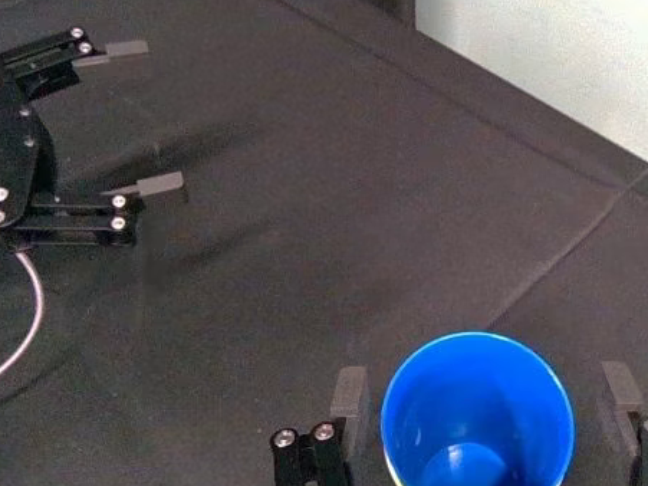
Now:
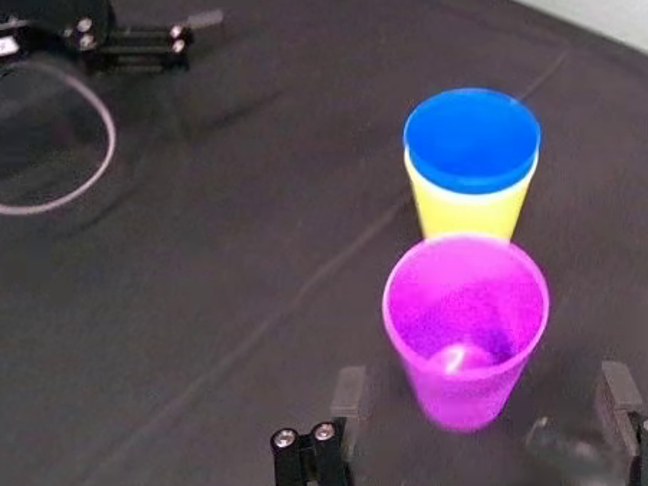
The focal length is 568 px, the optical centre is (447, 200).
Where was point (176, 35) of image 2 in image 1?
[119, 205]
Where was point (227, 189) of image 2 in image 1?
[182, 361]
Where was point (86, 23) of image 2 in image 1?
[1, 193]
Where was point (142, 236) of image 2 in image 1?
[66, 424]
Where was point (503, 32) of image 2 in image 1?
[543, 159]
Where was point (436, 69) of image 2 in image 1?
[457, 206]
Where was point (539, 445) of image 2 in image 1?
out of view
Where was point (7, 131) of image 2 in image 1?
out of view
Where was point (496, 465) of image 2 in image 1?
out of view
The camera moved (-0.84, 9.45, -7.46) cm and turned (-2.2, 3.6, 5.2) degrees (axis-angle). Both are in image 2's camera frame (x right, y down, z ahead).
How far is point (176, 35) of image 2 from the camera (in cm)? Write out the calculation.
In image 1: (119, 205)
Lens distortion: small
Without the rotation = (119, 205) rotated by (2.2, -3.6, -5.2) degrees = (71, 216)
Parallax in y = 216 − 35 = 181 px
Pixels from centre = 216 − 200 = 16 px
Depth = (focal length × move down − pixels from centre × move ahead) / parallax = (568 × 9.45 − 16 × (-7.46)) / 181 = (5367.6 − (-119.36)) / 181 = 5486.96 / 181 = 30.3 cm
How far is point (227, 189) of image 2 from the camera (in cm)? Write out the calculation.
In image 1: (182, 361)
Lens distortion: small
Without the rotation = (182, 361) rotated by (2.2, -3.6, -5.2) degrees = (156, 368)
Parallax in y = 368 − 189 = 179 px
Pixels from centre = 368 − 200 = 168 px
Depth = (focal length × move down − pixels from centre × move ahead) / parallax = (568 × 9.45 − 168 × (-7.46)) / 179 = (5367.6 − (-1253.28)) / 179 = 6620.88 / 179 = 37.0 cm
